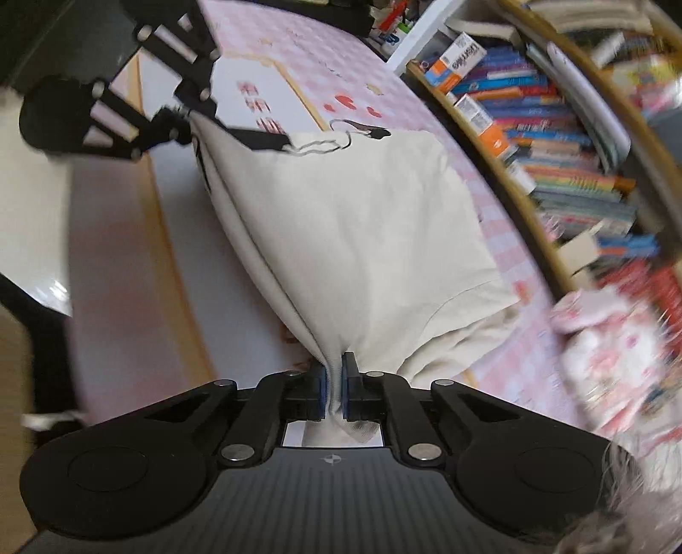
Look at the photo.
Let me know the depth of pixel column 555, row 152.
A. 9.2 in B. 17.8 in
B
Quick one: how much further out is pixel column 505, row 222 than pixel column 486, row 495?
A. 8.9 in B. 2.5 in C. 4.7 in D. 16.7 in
D
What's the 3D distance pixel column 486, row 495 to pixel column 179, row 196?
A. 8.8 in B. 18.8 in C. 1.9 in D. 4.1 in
A
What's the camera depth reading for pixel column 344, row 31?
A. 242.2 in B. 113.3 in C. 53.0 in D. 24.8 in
D
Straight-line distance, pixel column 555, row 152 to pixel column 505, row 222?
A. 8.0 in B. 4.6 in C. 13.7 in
A
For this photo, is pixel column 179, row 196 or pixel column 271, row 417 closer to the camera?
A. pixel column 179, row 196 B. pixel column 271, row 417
B
